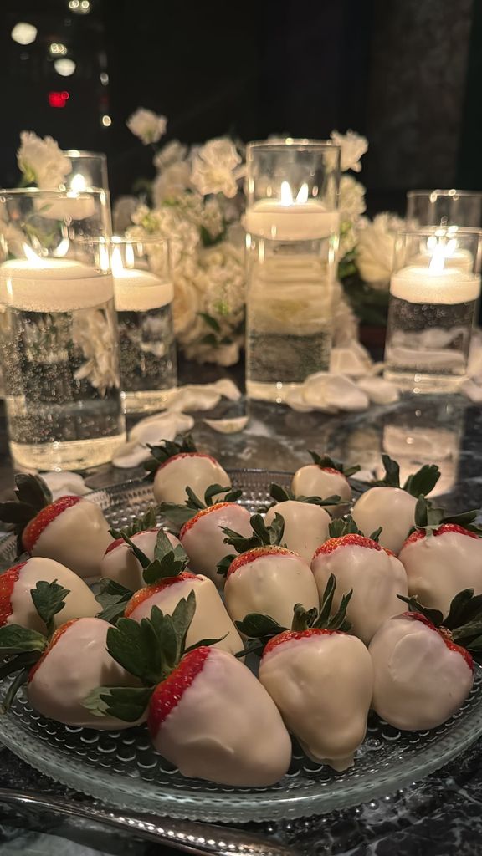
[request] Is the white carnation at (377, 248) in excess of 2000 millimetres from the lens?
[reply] no
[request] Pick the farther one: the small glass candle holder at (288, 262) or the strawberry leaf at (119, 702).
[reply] small glass candle holder
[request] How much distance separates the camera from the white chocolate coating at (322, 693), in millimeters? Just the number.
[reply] 418
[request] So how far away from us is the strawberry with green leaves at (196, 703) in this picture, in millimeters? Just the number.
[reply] 408
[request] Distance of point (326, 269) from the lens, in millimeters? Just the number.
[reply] 759
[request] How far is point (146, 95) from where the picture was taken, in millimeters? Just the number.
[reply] 1122
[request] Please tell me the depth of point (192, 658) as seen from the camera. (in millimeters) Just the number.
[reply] 414
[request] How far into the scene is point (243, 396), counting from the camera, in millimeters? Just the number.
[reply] 810
